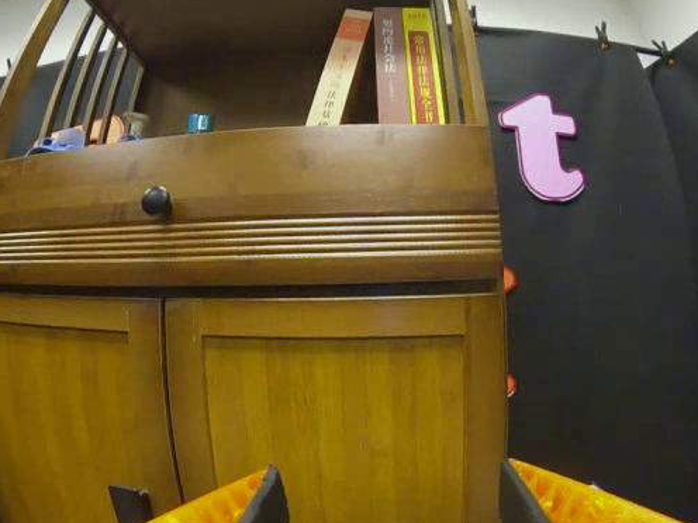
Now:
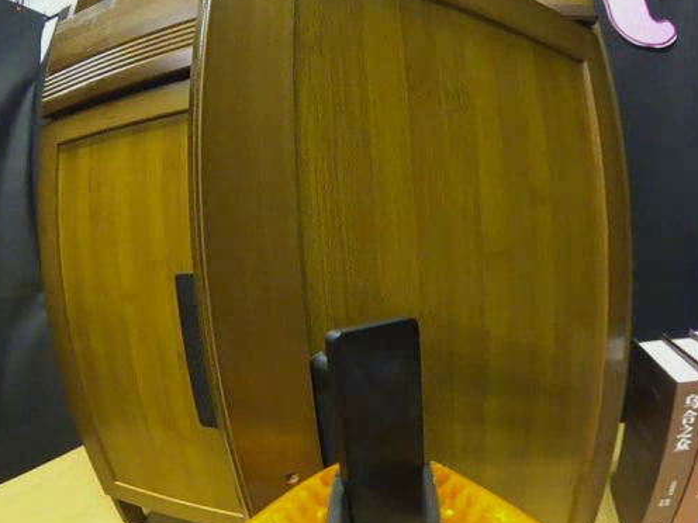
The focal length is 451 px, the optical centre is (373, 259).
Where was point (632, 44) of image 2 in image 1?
[538, 199]
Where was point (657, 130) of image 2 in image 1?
[551, 283]
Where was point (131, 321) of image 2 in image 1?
[60, 499]
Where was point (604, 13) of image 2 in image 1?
[515, 162]
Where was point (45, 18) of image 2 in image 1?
out of view
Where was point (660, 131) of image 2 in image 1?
[553, 284]
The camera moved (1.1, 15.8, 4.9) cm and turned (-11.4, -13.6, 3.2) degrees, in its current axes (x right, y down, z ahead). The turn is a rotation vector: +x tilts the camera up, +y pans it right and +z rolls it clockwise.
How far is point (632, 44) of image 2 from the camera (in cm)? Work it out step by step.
In image 1: (538, 199)
Lens distortion: too large to triangulate
Depth ≈ 74.9 cm
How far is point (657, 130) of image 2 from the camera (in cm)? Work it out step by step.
In image 1: (551, 283)
Lens distortion: too large to triangulate
Depth ≈ 75.5 cm
